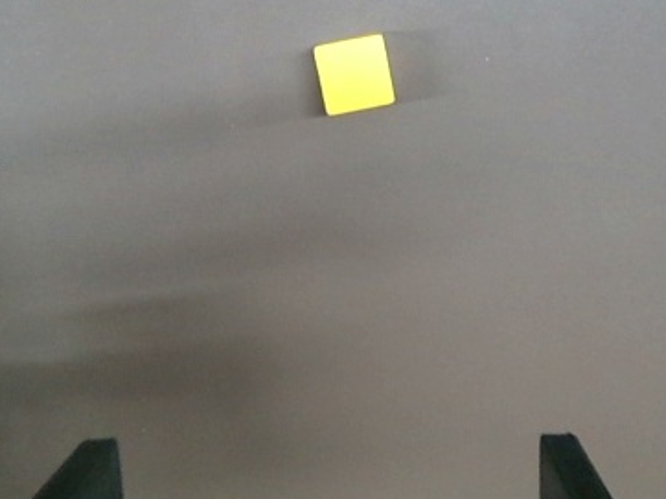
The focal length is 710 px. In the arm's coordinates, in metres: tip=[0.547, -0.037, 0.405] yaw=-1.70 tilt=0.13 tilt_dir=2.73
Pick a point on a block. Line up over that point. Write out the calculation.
Block: at (354, 74)
Where the gripper would land: (376, 141)
Gap right in the image ≈ -0.014 m
Gap up in the image ≈ 0.056 m
Image right, in the arm's axes = (cos(yaw), sin(yaw)) = (cos(-1.70), sin(-1.70)) = (-0.129, -0.992)
Image up, in the arm's axes = (-sin(yaw), cos(yaw)) = (0.992, -0.129)
Move = gap right × image right + gap up × image up = -0.014 × (-0.129, -0.992) + 0.056 × (0.992, -0.129) = (0.057, 0.007) m
New position = tip + move = (0.547, -0.037) + (0.057, 0.007) = (0.604, -0.030) m
Distance to move = √(0.057² + 0.007²) = 0.057 m
Lined up already (within 0.02 m)? 0.057 ≥ 0.02, so no
